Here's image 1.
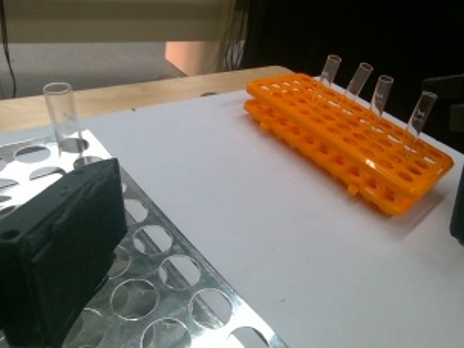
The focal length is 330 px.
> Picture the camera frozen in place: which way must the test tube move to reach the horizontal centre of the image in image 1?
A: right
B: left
A
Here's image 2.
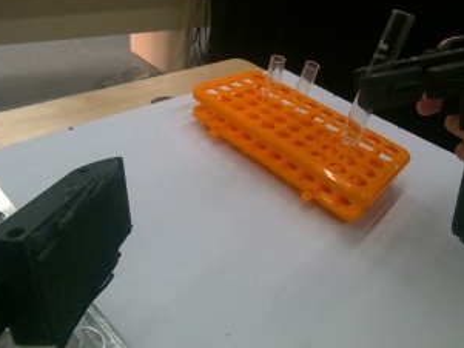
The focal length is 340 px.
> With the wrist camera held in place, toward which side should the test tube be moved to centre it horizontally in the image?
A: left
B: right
A
